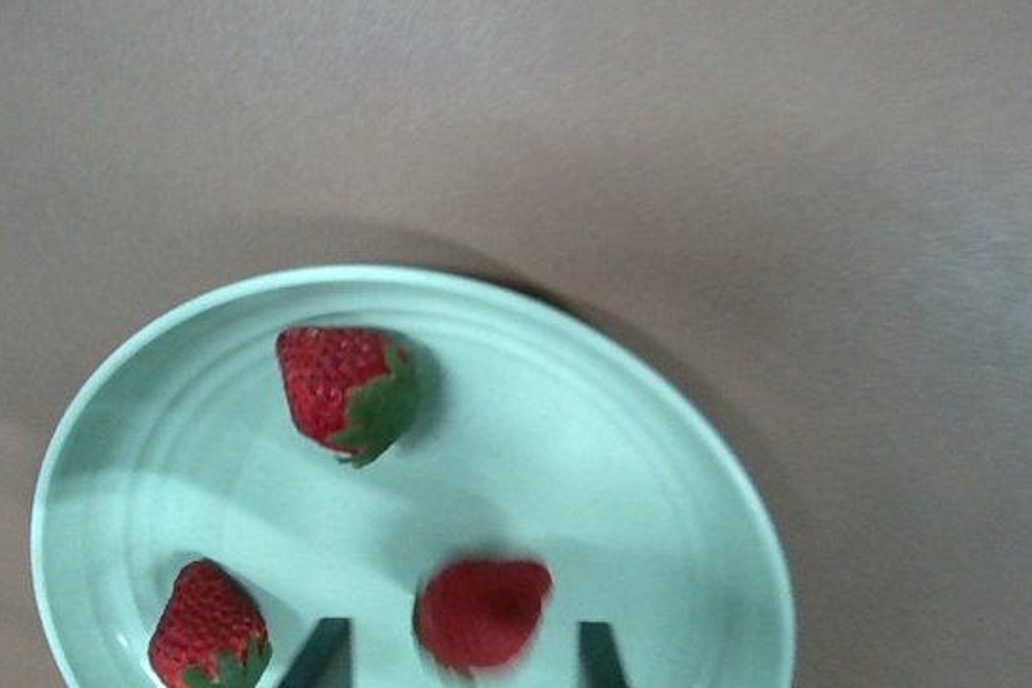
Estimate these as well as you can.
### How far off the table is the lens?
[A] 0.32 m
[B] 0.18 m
B

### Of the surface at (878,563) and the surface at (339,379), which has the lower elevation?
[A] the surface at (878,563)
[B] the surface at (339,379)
A

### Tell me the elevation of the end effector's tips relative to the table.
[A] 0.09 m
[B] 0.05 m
B

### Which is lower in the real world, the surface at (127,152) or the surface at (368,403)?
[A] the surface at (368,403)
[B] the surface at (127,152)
B

